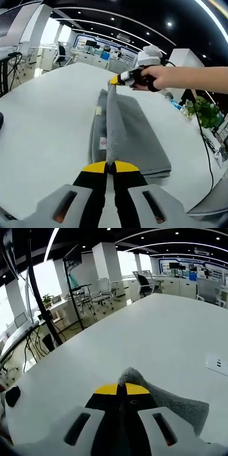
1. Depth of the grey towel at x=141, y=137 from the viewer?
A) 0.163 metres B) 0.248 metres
B) 0.248 metres
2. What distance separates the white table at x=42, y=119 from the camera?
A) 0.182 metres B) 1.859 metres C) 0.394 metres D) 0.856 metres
A) 0.182 metres
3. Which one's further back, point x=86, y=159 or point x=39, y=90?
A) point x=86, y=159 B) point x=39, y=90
B) point x=39, y=90
